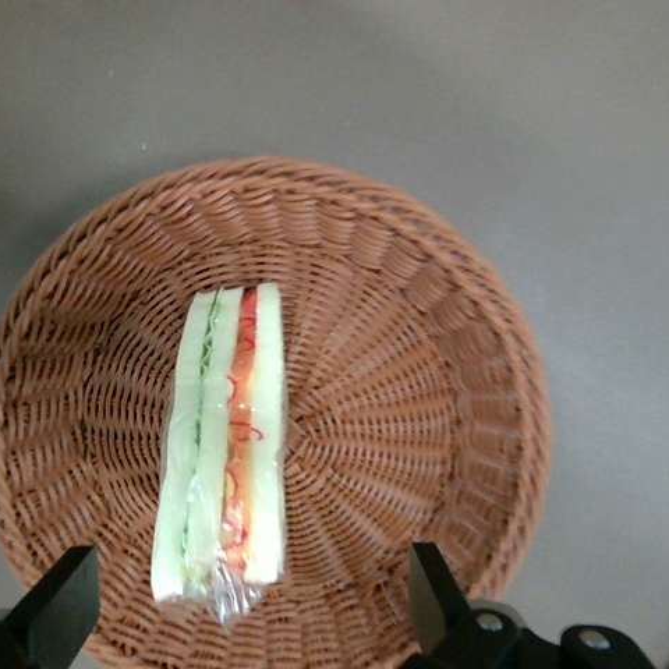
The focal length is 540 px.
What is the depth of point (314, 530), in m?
0.33
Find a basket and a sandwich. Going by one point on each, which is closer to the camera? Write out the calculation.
Basket: at (439, 363), depth ≈ 31.8 cm
Sandwich: at (226, 446), depth ≈ 23.3 cm
Compare the depths: 23.3 < 31.8
Closer: sandwich
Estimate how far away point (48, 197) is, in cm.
30.8
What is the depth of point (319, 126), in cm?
31.0
